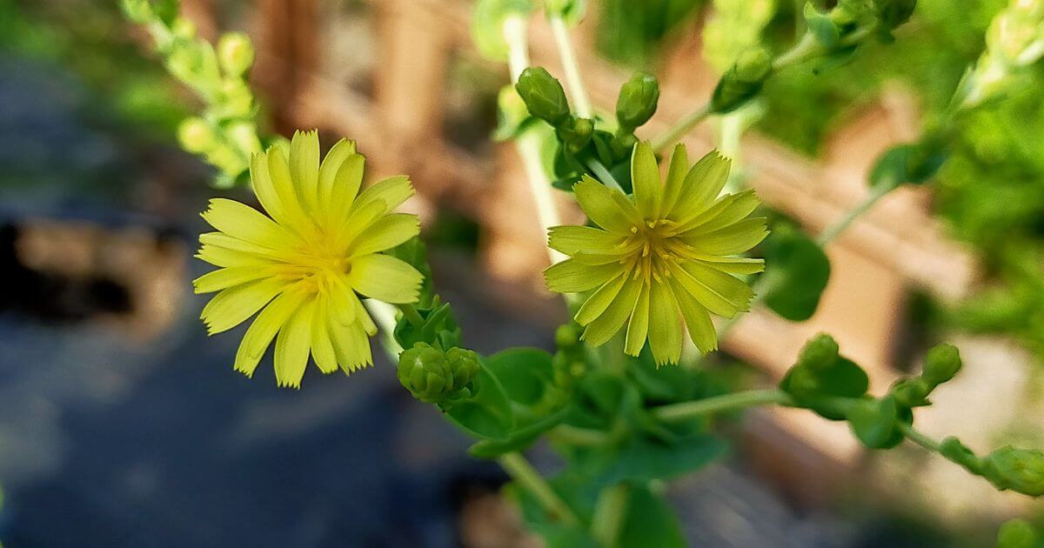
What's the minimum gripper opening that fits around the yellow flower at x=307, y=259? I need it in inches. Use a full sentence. The width across the yellow flower at x=307, y=259 works out to 0.5 in.
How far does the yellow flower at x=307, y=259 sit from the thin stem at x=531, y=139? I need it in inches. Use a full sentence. The 3D distance between the thin stem at x=531, y=139 and the yellow flower at x=307, y=259 comes to 1.1 in.
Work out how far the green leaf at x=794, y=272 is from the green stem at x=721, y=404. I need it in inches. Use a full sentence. Measured point to point, the green leaf at x=794, y=272 and the green stem at x=721, y=404 are 0.5 in apart.
